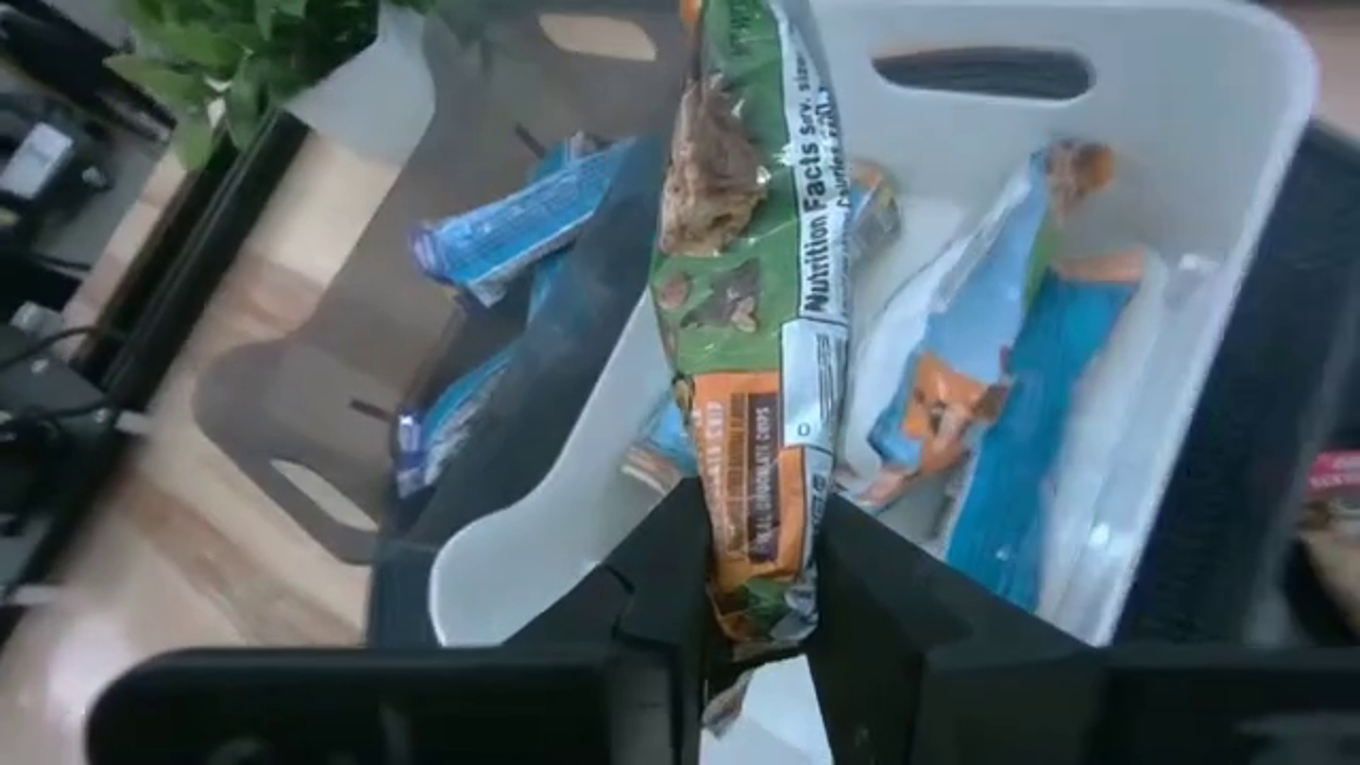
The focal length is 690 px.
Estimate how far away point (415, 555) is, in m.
0.178
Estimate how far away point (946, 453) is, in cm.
16.8
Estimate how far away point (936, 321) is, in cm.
17.6
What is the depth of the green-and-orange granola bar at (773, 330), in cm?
9.0
